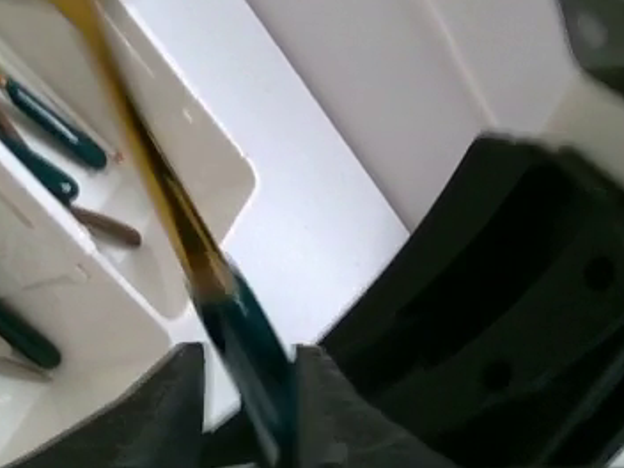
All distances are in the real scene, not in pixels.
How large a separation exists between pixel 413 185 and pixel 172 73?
1.330ft

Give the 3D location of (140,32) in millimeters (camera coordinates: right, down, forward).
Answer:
(-97, -113, 393)

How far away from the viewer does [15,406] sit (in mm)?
350

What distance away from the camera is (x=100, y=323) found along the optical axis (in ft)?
1.119

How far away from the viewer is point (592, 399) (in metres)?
0.166

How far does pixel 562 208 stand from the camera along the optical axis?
0.584 ft

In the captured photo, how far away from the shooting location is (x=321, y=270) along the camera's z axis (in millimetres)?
632

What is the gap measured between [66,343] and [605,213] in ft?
0.944

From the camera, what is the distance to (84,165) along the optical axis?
43.9cm

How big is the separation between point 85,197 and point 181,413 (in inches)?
13.66

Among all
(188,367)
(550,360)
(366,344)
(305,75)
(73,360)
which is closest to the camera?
(188,367)

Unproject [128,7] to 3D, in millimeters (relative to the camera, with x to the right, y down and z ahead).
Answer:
(-102, -125, 388)

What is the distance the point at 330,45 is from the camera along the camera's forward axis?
0.684 metres

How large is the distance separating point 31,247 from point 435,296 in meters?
0.211

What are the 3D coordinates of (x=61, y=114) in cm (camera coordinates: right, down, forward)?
(-15.7, -7.5, 43.1)

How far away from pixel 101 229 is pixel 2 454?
151 mm

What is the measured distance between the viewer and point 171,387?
0.364 feet

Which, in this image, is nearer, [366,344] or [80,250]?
[366,344]

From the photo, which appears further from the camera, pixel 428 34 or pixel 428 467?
pixel 428 34

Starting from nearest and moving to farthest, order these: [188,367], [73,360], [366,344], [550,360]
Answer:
[188,367]
[550,360]
[366,344]
[73,360]

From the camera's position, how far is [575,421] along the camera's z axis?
0.170m

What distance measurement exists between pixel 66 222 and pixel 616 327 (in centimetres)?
23.1

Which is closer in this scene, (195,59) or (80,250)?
(80,250)
